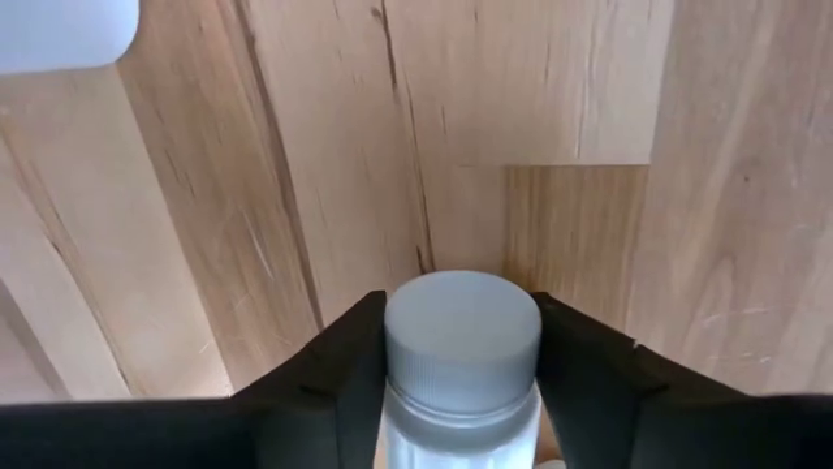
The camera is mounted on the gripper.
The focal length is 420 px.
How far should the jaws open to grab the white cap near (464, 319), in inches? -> About 1.2 in
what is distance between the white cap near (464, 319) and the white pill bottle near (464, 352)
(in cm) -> About 1.0 cm
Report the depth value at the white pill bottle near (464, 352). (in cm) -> About 8.2 cm
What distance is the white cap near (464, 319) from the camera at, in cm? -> About 9.1 cm
